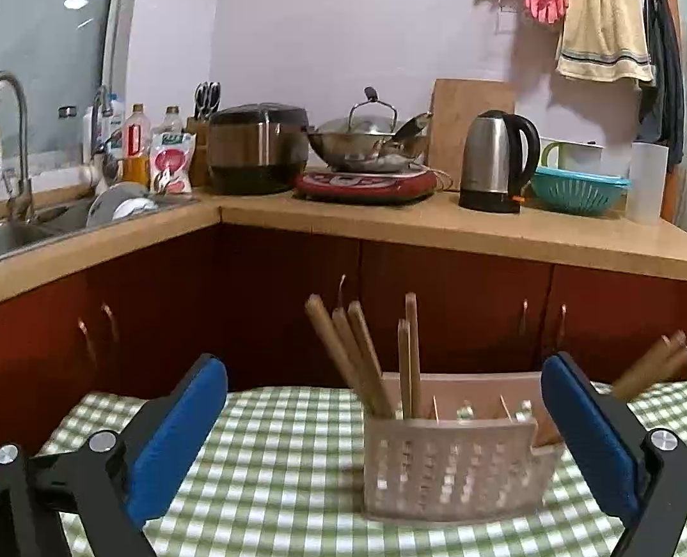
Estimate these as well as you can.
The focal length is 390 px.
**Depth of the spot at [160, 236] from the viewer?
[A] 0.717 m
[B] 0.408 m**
A

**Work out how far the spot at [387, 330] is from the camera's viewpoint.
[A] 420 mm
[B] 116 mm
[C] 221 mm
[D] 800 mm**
D

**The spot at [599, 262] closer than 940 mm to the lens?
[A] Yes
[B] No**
A

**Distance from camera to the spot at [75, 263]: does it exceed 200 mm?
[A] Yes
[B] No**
A

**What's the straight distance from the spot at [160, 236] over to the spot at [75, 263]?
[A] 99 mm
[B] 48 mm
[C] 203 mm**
C

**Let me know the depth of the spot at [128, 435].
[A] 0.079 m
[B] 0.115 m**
A

